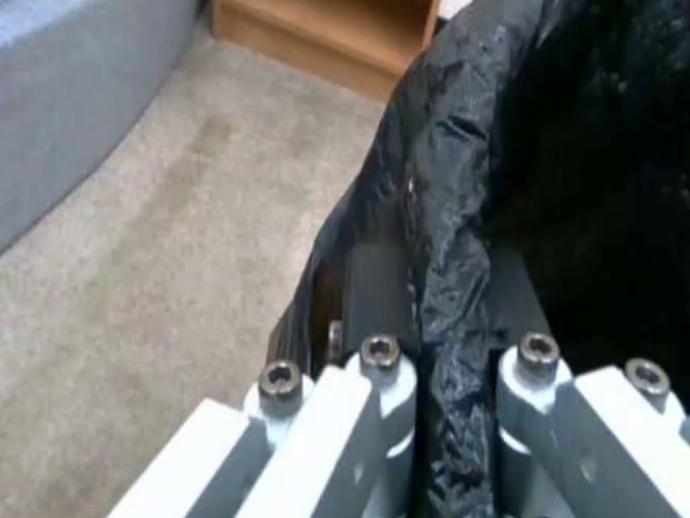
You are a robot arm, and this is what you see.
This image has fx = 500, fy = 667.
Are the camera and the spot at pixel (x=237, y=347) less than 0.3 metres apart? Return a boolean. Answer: False
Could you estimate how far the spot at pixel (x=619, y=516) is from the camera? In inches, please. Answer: 2.6 inches
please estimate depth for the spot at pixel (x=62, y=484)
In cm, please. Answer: 44.5 centimetres
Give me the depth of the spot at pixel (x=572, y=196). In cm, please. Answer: 20.2 centimetres
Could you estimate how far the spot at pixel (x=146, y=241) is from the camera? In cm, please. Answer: 62.1 centimetres
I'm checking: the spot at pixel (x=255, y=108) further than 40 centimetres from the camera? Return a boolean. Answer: True
